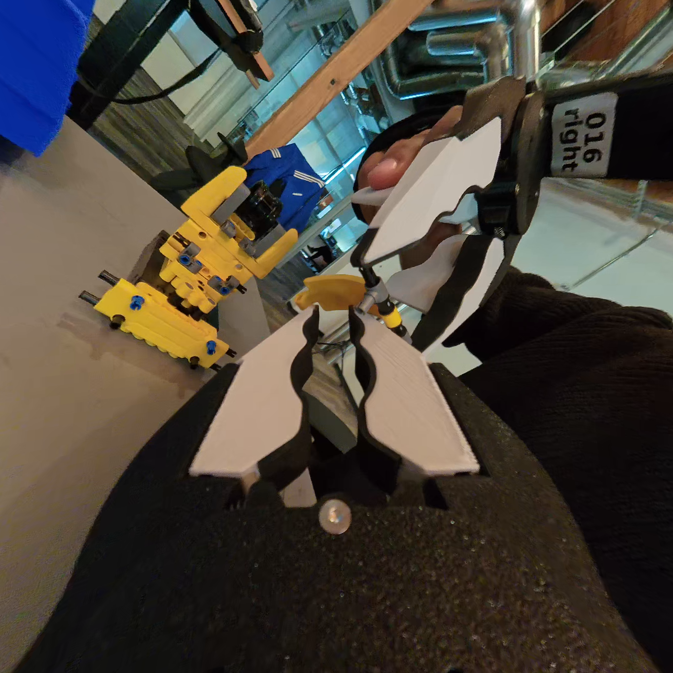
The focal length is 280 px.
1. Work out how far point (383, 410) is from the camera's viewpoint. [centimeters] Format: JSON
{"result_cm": 7.8}
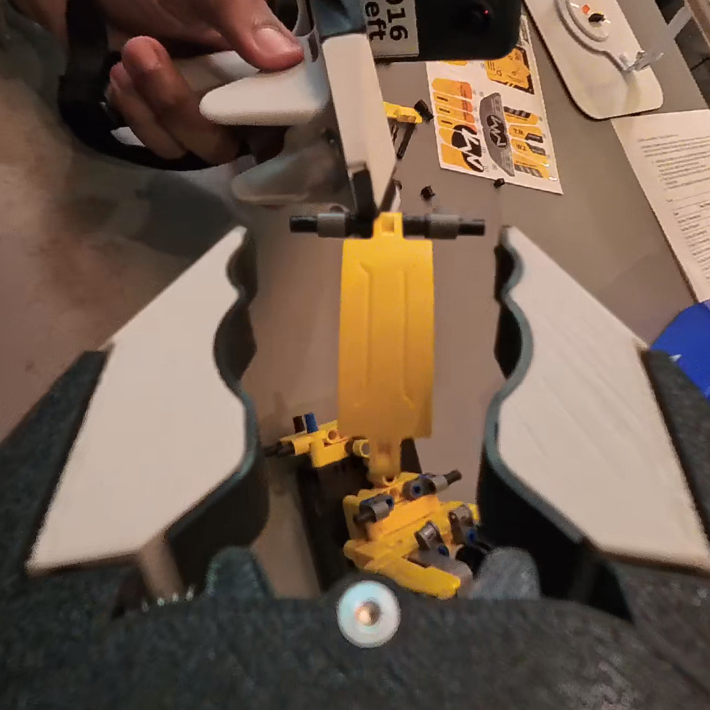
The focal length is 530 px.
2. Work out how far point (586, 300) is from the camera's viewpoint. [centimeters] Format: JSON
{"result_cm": 10.1}
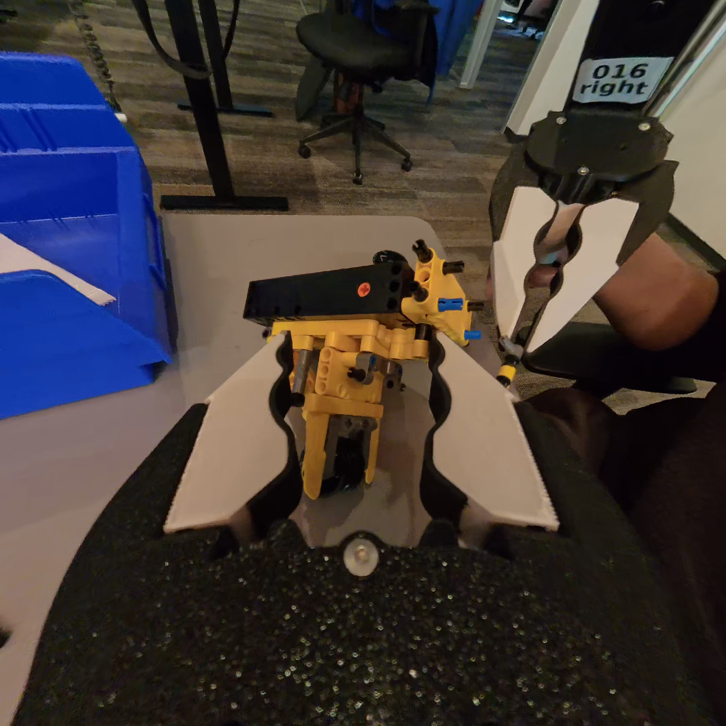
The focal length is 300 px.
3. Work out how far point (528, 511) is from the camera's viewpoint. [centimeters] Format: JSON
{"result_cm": 6.3}
